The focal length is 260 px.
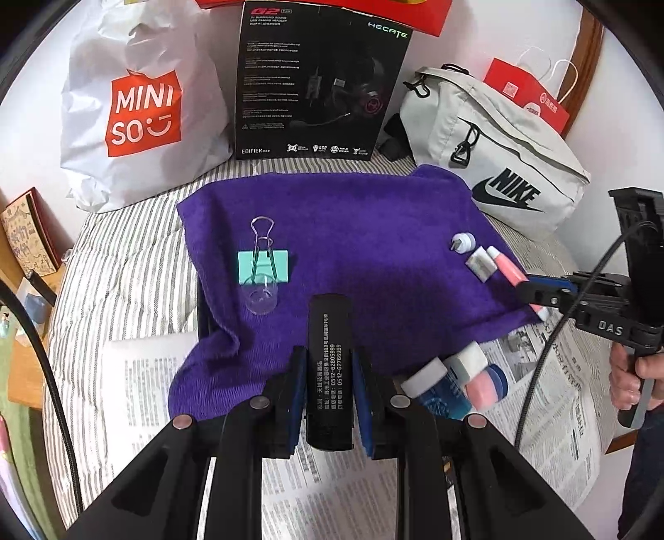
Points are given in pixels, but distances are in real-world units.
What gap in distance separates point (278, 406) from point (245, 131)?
13.05 inches

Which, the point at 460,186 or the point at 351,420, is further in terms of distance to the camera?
the point at 460,186

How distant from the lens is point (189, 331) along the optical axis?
0.593 feet

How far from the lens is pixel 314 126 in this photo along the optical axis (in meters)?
0.299

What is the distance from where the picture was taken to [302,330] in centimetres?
19.3

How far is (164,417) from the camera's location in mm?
137

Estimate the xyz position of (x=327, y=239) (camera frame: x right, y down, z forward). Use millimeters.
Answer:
(0, -48, 248)

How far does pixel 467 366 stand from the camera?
174 mm

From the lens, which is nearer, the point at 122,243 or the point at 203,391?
the point at 203,391

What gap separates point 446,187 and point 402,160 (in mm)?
134

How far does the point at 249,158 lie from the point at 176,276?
20.8 cm

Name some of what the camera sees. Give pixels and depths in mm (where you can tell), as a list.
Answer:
- purple towel (353, 216): 274 mm
- pink-capped container (486, 382): 176 mm
- green binder clip (262, 266): 203 mm
- black headset box (320, 83): 243 mm
- red paper bag (527, 96)
- clear small cup (260, 297)

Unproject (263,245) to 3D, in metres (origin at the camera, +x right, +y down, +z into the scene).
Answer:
(-0.060, -0.040, 0.231)

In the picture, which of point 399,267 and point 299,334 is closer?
point 299,334

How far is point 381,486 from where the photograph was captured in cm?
13.8

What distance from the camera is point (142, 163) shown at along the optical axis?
194 mm

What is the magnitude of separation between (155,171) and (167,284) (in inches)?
5.39

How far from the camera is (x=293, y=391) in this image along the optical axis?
85 millimetres
